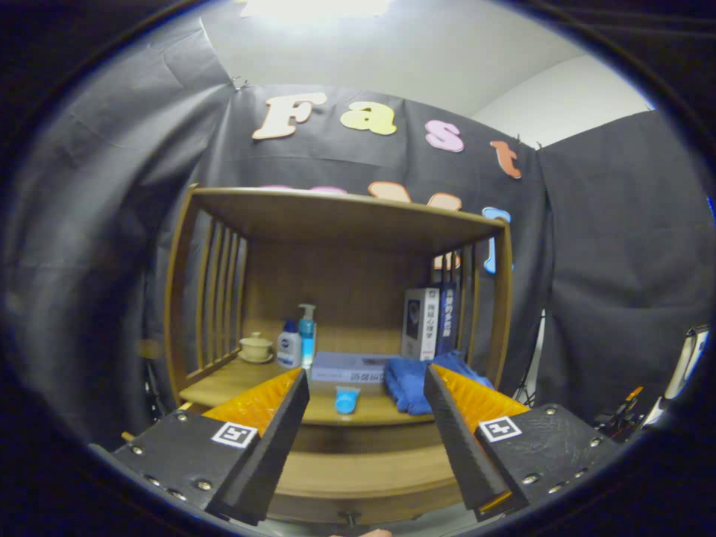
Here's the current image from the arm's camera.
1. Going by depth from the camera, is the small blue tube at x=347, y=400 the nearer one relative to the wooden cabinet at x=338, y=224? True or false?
true
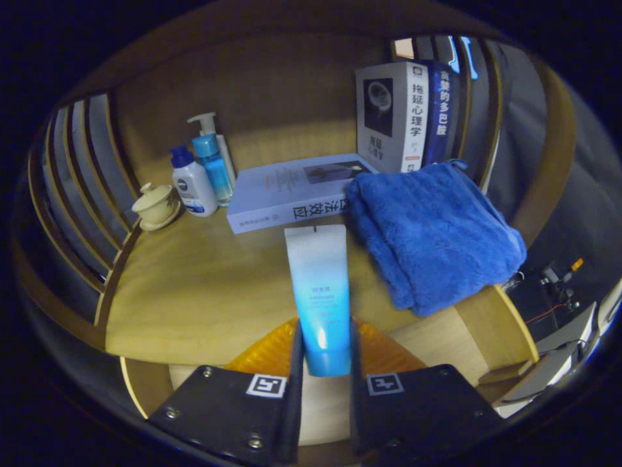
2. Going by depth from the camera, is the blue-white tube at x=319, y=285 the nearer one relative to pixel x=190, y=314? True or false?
true
